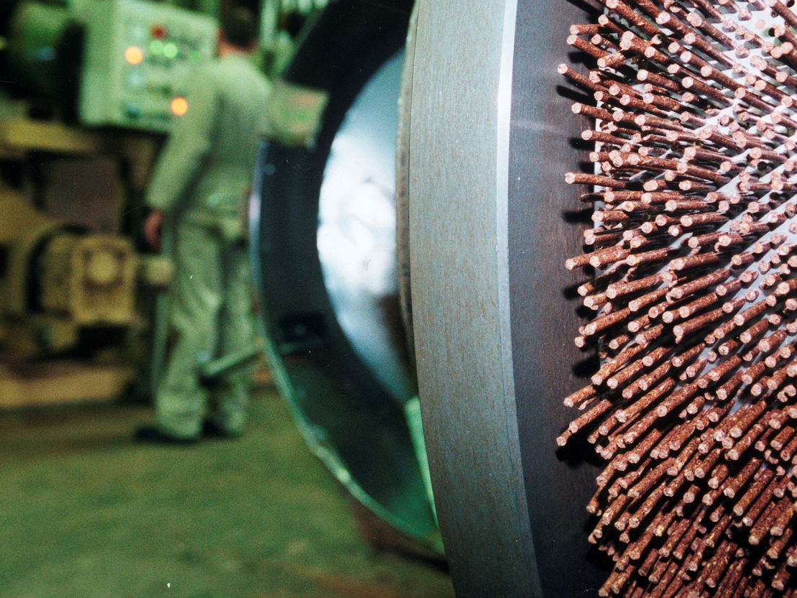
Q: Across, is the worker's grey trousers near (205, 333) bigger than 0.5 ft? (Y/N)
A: Y
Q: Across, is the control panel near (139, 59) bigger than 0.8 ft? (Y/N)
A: Y
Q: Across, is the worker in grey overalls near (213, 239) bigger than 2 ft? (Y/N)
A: N
